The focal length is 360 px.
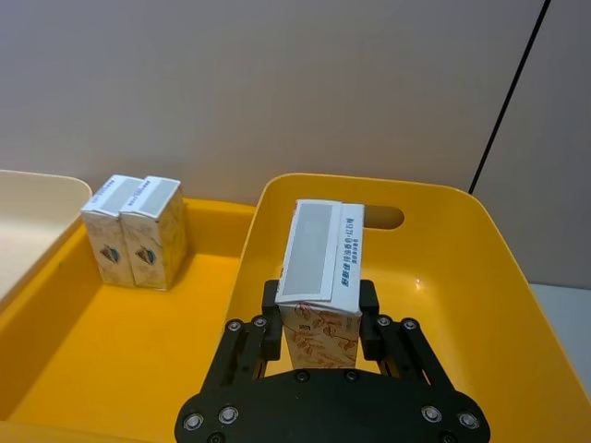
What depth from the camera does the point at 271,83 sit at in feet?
1.020

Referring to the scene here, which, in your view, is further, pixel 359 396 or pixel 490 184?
pixel 490 184

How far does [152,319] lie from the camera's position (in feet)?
1.152

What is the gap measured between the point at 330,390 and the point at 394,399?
20 millimetres

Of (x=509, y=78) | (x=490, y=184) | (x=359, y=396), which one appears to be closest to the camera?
(x=359, y=396)

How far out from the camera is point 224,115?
1.098 ft

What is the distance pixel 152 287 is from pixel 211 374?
273 mm

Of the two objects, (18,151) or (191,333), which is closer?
(191,333)

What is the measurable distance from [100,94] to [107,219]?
4.68 inches

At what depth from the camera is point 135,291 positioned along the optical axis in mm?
374

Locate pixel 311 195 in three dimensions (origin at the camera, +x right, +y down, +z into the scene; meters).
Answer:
(0.015, -0.026, 0.363)

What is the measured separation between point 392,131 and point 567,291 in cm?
29.0

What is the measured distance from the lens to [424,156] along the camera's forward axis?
338mm

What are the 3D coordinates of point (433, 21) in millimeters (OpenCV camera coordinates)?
(102, -149, 268)

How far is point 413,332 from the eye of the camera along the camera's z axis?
0.142 m

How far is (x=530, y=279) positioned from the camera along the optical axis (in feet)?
1.364

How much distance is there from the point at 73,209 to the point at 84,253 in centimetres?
10.1

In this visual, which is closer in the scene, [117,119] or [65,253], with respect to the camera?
[65,253]

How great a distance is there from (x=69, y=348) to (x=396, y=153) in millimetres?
346

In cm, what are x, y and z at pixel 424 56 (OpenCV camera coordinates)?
(10.0, -13.0, 28.4)

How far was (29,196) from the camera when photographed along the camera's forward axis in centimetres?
41.2

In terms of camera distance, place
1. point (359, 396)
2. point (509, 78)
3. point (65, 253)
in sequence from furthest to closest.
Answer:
point (65, 253), point (509, 78), point (359, 396)

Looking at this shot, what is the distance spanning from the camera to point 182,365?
31.8 cm
